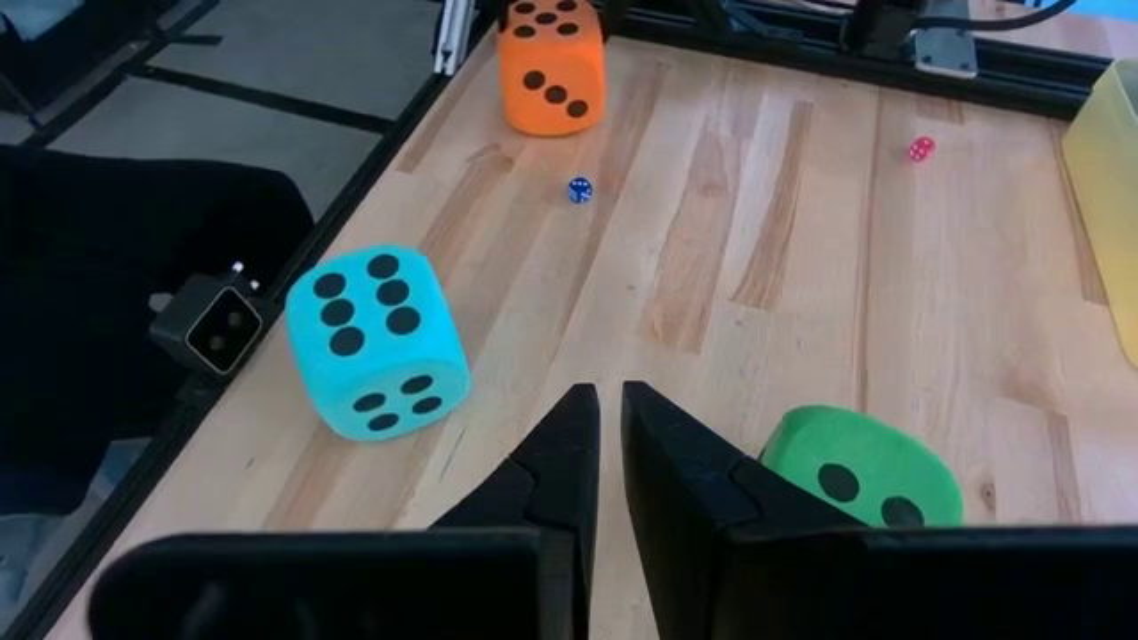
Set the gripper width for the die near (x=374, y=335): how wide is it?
78mm.
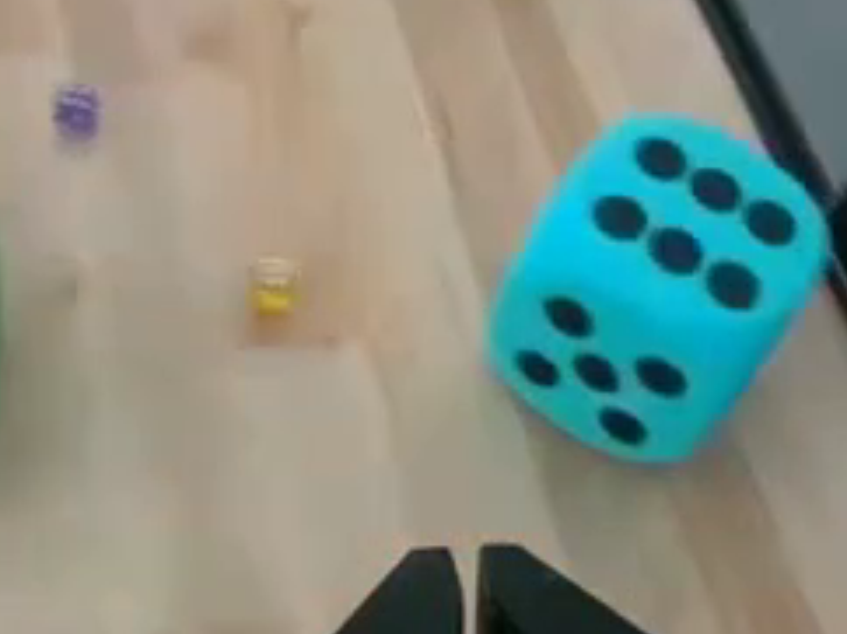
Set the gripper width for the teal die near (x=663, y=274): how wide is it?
75mm.
